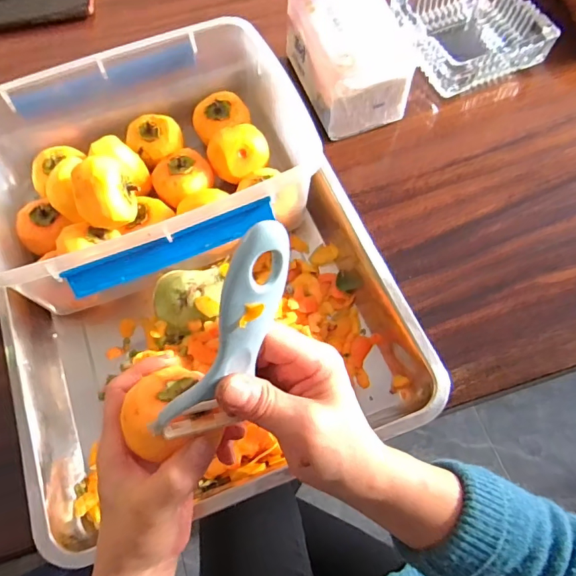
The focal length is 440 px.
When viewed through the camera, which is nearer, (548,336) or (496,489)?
(496,489)

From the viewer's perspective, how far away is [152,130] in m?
0.485

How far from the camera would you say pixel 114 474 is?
0.795 feet

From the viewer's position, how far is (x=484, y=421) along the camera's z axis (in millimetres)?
1108

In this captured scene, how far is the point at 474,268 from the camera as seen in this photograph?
0.463m

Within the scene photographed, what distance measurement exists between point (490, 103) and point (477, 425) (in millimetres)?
813

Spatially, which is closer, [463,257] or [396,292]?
[396,292]

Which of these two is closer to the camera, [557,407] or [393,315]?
[393,315]

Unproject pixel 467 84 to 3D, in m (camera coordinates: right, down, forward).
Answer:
(0.217, -0.243, 0.564)

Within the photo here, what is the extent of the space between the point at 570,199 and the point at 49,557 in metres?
0.604

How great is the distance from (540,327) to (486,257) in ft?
0.291

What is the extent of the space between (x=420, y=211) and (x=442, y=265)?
7.0 cm

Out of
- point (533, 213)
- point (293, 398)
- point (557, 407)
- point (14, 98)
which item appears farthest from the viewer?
point (557, 407)

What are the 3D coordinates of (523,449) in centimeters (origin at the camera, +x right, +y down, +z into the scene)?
(59.8, 41.7, 108.9)

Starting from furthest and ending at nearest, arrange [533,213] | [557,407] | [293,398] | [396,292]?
[557,407] → [533,213] → [396,292] → [293,398]

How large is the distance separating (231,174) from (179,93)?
0.397ft

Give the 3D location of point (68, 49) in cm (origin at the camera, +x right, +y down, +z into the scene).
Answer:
(-30.0, -32.1, 63.2)

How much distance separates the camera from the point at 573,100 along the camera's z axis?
574mm

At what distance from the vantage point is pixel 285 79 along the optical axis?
43.8 centimetres

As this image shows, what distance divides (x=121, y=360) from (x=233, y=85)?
323 millimetres

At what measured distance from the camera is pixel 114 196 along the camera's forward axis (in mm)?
382

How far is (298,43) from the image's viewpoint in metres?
0.549

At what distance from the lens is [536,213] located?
0.492 meters
